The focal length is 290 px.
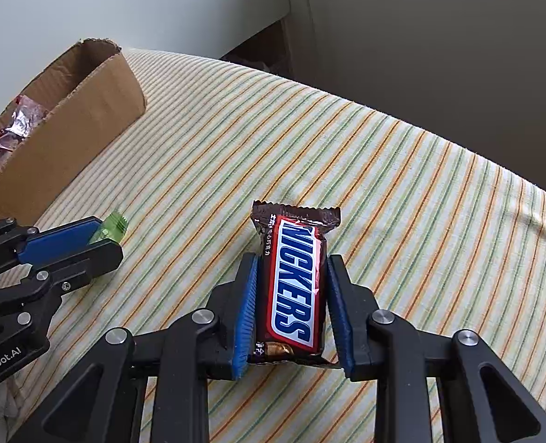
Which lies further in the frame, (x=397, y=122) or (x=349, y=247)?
(x=397, y=122)

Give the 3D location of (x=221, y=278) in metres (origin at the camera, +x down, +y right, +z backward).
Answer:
(0.029, -0.026, -0.143)

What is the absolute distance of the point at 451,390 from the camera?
0.191 feet

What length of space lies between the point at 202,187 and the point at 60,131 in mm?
126

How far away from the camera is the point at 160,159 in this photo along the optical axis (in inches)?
7.47

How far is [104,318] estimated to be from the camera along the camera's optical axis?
0.14 m

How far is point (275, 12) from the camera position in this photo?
1.703 ft

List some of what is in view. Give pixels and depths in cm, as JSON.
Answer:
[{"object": "cloth", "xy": [450, 198], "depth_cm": 13.7}]

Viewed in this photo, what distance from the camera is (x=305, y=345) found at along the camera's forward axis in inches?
3.63

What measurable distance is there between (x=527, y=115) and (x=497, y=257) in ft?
1.55

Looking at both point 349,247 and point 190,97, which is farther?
point 190,97

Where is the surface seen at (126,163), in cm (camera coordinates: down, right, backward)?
(-4.2, -11.3, -19.8)

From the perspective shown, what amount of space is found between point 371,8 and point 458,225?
1.648 ft

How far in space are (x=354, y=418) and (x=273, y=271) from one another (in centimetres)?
7.7

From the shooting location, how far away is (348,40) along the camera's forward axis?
1.677 feet

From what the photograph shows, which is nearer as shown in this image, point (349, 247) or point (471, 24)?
point (349, 247)

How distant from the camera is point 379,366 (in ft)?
0.22

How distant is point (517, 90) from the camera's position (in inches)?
13.11
